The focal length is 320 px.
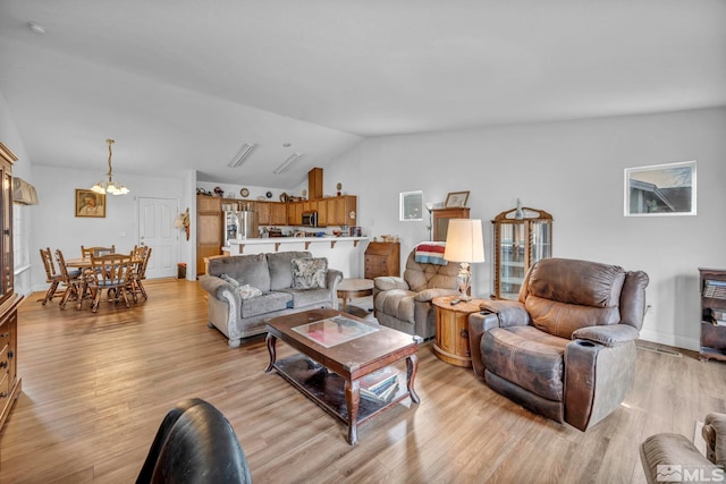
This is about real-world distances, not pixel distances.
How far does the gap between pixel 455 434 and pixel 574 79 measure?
3035mm

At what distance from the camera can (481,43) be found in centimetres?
237

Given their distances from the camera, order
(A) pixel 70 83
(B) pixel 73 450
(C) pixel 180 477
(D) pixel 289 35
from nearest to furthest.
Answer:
1. (C) pixel 180 477
2. (B) pixel 73 450
3. (D) pixel 289 35
4. (A) pixel 70 83

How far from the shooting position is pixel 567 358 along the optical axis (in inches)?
80.1

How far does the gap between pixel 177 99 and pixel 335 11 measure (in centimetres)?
340

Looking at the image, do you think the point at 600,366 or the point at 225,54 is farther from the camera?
the point at 225,54

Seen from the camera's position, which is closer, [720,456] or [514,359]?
[720,456]

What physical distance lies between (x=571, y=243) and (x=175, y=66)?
503cm

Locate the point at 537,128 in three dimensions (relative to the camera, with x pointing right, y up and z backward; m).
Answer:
(2.34, 1.52, -4.23)

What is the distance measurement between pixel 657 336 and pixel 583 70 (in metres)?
3.01

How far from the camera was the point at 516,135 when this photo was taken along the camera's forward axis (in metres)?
4.42

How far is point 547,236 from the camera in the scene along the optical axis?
13.7 feet

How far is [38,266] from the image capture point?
6172 millimetres

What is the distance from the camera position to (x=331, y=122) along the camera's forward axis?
197 inches

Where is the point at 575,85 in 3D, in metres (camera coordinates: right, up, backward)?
(1.94, 1.43, -2.87)

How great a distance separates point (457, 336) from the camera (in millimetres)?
2984

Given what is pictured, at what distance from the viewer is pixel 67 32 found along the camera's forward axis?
2777 millimetres

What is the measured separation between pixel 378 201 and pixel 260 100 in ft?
9.70

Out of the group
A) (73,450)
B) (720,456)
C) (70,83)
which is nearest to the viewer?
(720,456)

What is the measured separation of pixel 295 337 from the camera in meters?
2.47

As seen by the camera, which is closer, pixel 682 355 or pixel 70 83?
pixel 682 355

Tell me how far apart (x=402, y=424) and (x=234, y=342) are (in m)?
2.13

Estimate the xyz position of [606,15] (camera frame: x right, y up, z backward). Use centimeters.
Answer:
(147, 137, -191)
